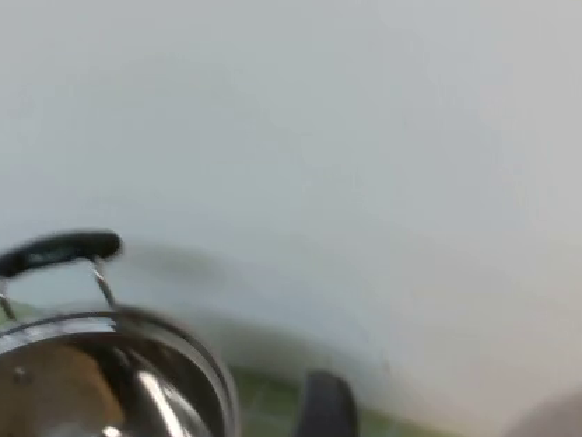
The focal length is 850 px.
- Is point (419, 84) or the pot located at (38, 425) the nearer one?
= point (419, 84)
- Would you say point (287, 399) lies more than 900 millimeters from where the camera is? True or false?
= False.
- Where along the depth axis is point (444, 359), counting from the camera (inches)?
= 19.3
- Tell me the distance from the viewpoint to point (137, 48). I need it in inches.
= 18.0
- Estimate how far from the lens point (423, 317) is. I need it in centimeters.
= 48.1
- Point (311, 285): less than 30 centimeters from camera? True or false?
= False.
